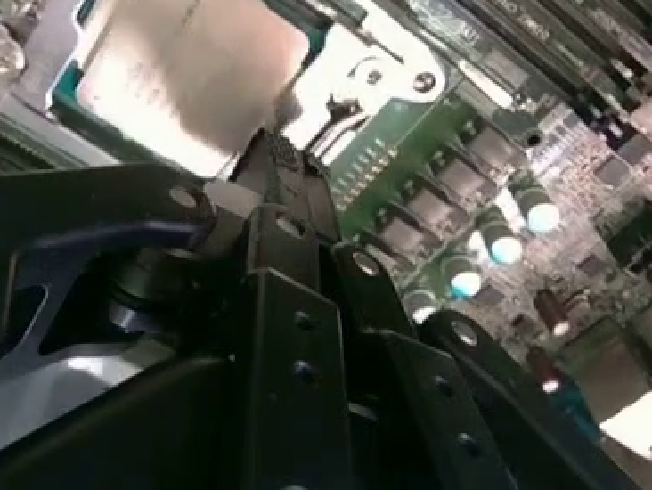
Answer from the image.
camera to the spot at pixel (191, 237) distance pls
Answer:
10.5 cm
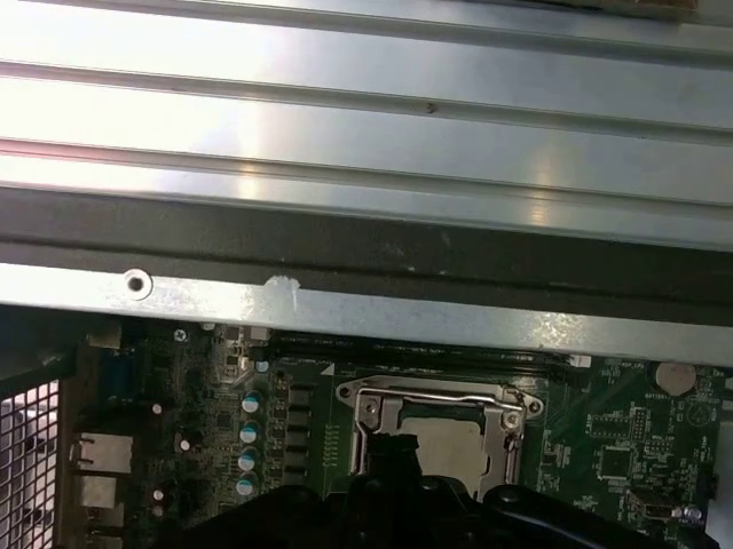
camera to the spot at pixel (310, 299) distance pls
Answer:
7.1 cm
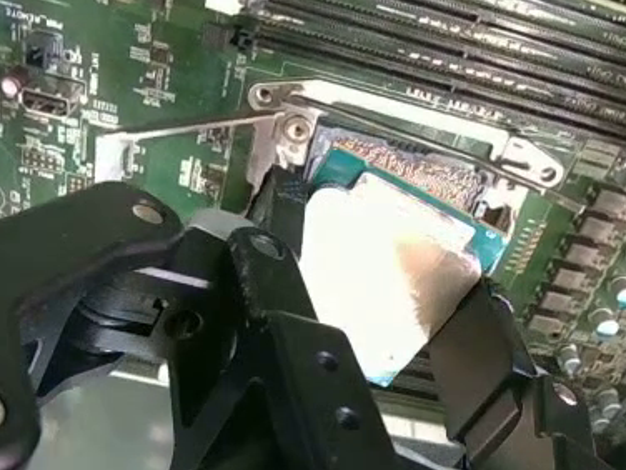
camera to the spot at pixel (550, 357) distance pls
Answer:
25.2 cm
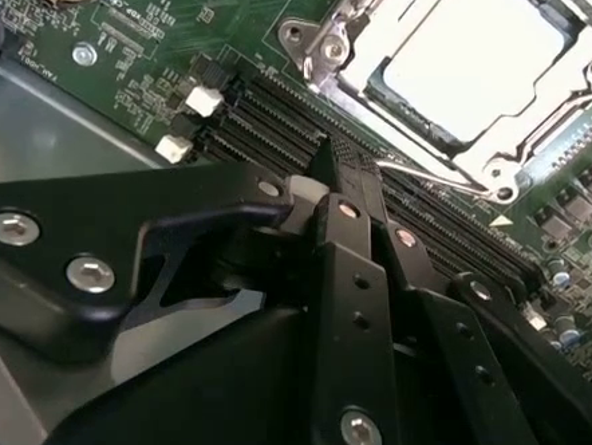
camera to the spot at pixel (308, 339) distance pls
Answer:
7.9 cm
